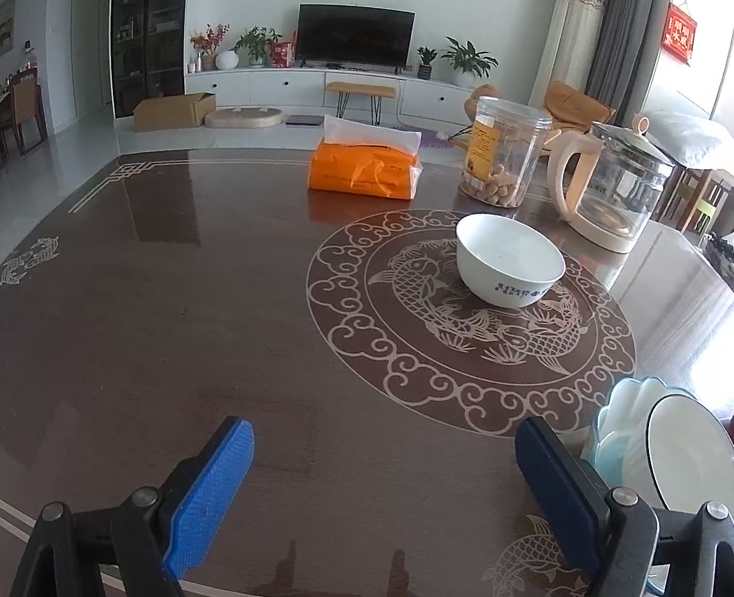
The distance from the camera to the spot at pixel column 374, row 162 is 18 inches.
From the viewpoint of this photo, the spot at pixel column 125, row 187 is 19 inches away.
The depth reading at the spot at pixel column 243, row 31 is 87 inches.
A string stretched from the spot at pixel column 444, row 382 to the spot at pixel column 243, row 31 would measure 123 inches.
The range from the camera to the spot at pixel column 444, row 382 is 11 inches.
